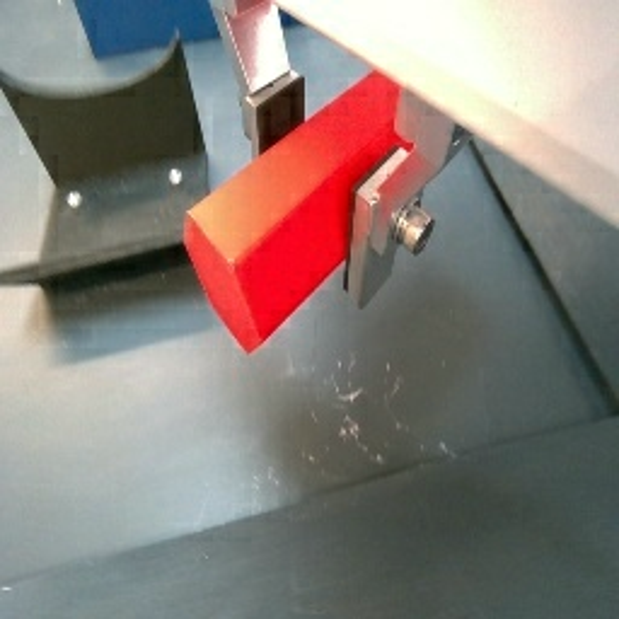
**Question:** From the spot at pixel <250, 562>, how far is the spot at pixel <105, 298> (m)? Answer in JSON.
**Answer:** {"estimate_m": 0.171}

**Question:** Need depth of the spot at pixel <564, 245> from the camera. (Unit: m) Answer in JSON.
**Answer:** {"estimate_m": 0.224}

**Question:** Tell me: the spot at pixel <59, 339> or the spot at pixel <250, 562>, which is nearer the camera? Answer in JSON.
**Answer:** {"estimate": "spot at pixel <250, 562>"}

**Question:** How far away from the viewer does the spot at pixel <42, 598> sit (m)? Answer in JSON.
**Answer:** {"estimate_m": 0.158}

**Question:** The spot at pixel <105, 298>: how much farther than the spot at pixel <247, 574> (m)? Answer in JSON.
**Answer:** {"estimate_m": 0.106}

